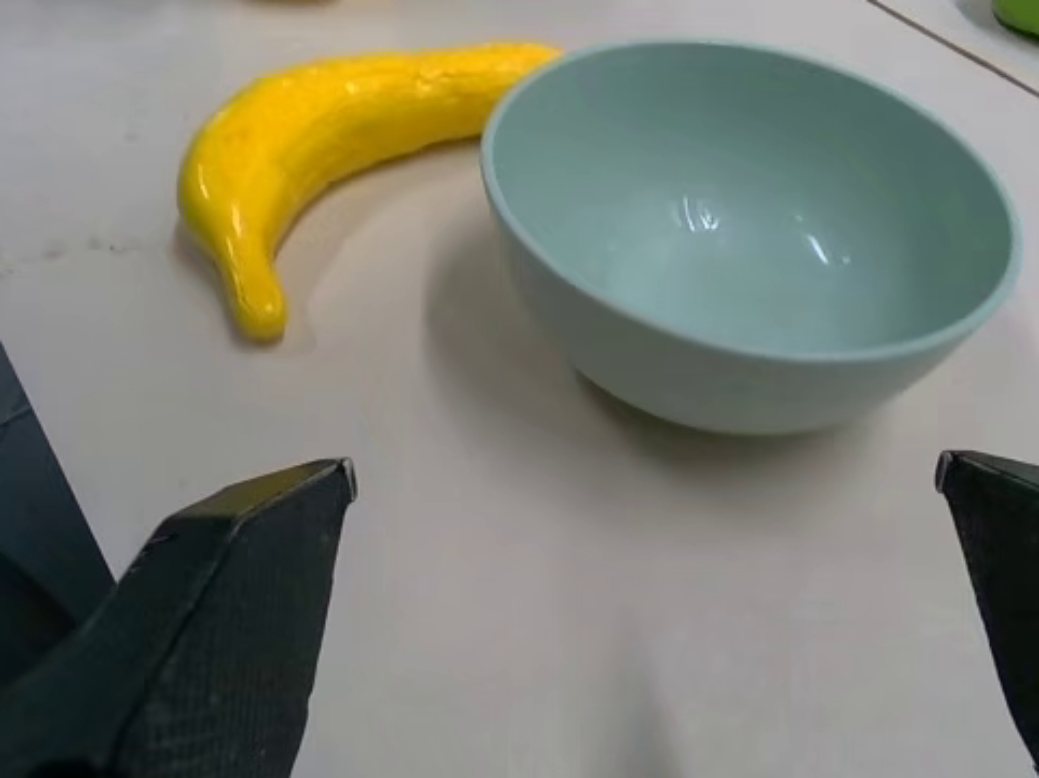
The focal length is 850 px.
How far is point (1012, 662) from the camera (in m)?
0.087
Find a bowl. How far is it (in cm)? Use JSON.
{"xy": [746, 229], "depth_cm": 26.5}
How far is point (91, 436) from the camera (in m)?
0.206
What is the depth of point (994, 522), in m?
0.092
